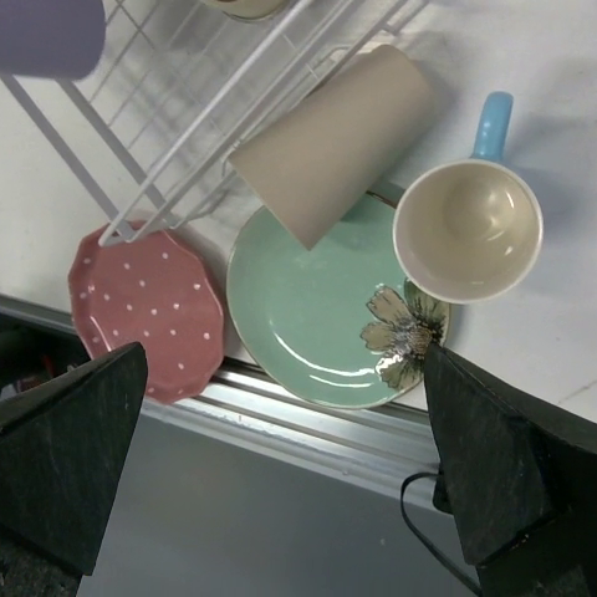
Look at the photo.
(1) If the image were rotated 180 degrees, which side of the beige cup near (316, 161) would the light-blue cup near (468, 230) be on, left or right?
Solution: Left
(2) To push the beige cup near (316, 161) toward the light-blue cup near (468, 230), should I put my hand on the left or right side of the beige cup near (316, 161), as seen from the camera?
Solution: Left
